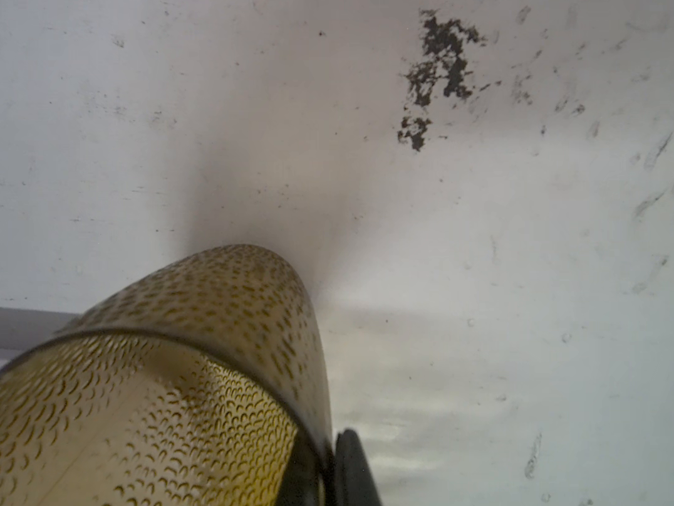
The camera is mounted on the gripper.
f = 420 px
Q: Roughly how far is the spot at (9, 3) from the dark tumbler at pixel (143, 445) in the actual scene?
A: 15.3 centimetres
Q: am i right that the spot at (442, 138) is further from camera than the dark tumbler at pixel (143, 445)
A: Yes
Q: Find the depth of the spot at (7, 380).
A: 8.4 centimetres
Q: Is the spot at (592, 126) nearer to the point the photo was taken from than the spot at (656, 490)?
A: Yes
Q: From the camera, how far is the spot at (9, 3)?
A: 14.4 centimetres
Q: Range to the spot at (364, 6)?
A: 14.6 centimetres
